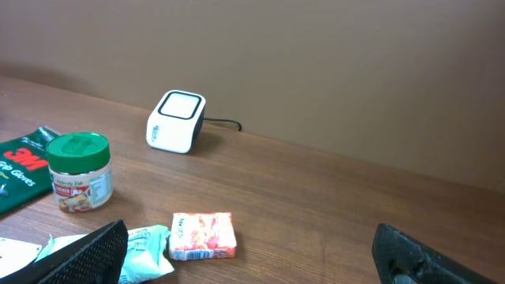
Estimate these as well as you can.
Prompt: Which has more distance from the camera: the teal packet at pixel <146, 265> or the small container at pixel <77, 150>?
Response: The small container

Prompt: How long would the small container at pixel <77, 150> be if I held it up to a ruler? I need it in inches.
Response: 4 inches

